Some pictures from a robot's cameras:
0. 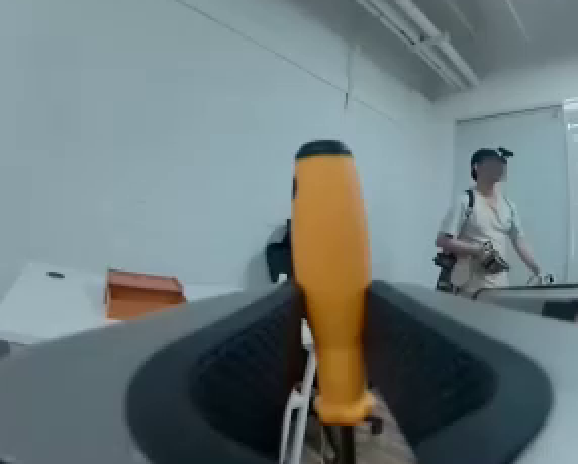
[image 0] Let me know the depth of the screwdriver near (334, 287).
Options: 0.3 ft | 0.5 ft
0.3 ft
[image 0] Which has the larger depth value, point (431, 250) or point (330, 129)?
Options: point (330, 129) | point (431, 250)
point (431, 250)
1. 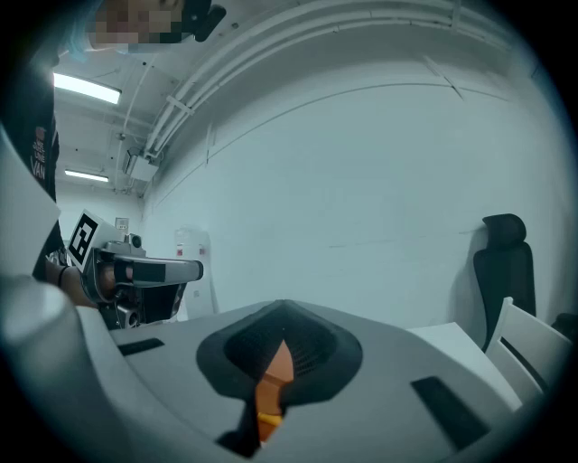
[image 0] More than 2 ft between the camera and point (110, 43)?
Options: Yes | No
Yes
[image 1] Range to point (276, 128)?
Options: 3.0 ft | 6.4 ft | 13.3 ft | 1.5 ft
3.0 ft
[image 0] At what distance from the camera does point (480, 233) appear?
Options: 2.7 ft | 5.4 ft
5.4 ft
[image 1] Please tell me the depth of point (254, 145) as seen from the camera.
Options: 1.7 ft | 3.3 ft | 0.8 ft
3.3 ft
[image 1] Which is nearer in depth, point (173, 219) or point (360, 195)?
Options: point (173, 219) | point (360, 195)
point (360, 195)
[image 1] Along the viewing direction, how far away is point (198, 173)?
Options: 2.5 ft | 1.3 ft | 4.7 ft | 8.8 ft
4.7 ft
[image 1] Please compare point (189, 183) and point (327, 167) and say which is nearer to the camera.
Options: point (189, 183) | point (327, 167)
point (327, 167)
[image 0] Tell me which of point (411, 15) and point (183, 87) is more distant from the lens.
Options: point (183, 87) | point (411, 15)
point (411, 15)
